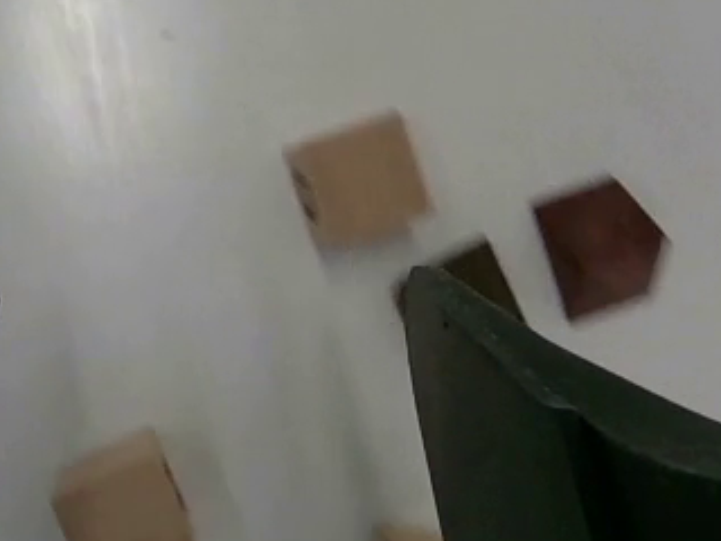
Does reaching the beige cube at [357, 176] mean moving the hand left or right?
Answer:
right
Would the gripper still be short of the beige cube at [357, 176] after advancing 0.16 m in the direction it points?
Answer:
No
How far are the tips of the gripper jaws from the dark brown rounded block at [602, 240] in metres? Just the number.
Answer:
0.168
